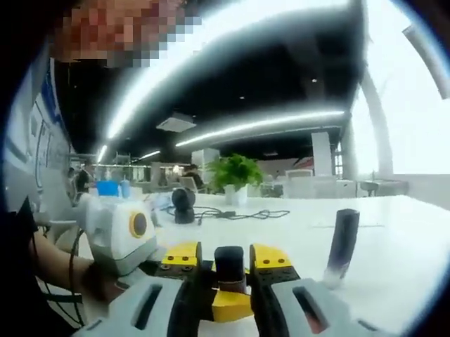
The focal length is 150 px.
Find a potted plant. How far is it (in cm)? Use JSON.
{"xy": [235, 172], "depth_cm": 84.2}
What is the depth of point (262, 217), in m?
0.608
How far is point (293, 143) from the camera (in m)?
4.975
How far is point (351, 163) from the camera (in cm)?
335.3
